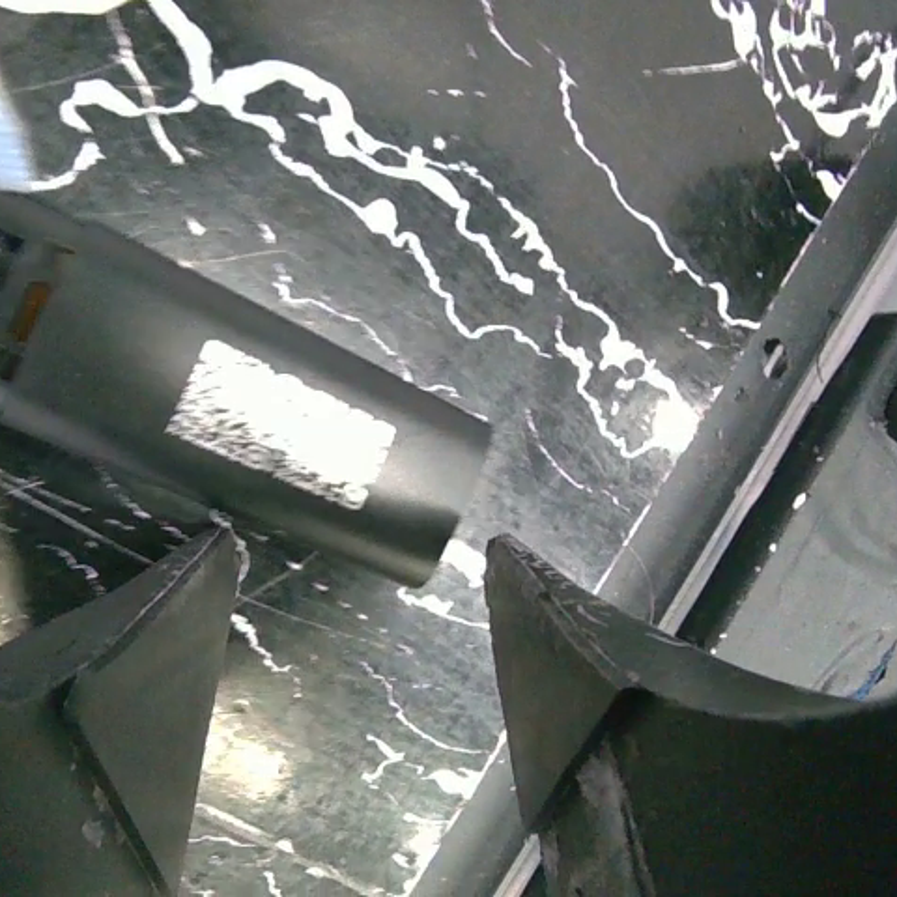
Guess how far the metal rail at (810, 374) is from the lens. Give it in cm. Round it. 21 cm
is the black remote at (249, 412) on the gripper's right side no
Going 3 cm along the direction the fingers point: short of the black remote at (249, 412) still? no
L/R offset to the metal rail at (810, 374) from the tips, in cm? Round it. right 13 cm
